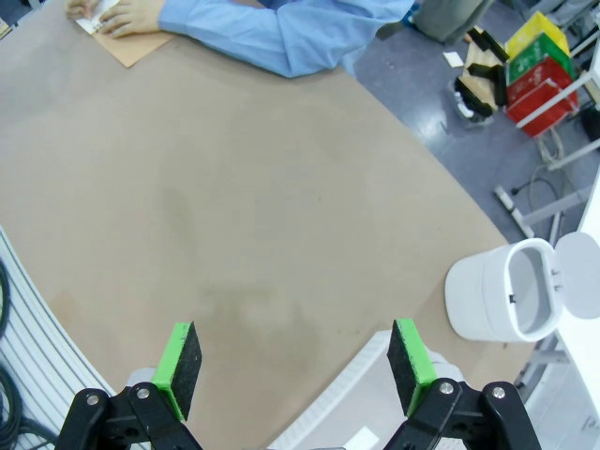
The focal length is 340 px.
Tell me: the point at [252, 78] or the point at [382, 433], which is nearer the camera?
Measured from the camera, the closer of the point at [252, 78] and the point at [382, 433] is the point at [382, 433].
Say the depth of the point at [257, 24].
The point at [257, 24] sits 455 mm from the camera.
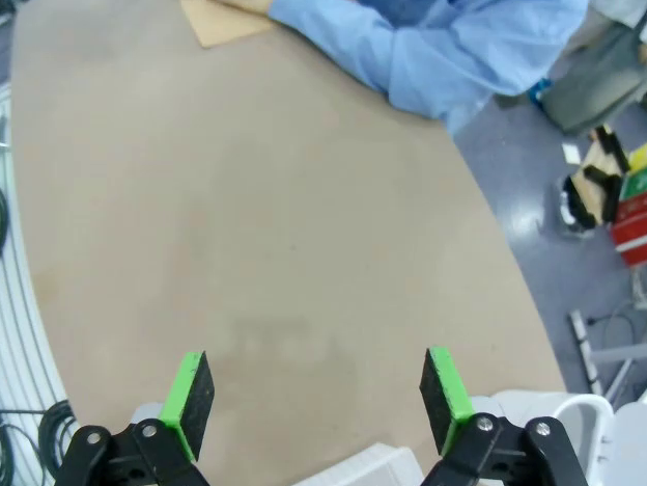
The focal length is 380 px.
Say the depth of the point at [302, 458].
The point at [302, 458] sits 369 mm from the camera.
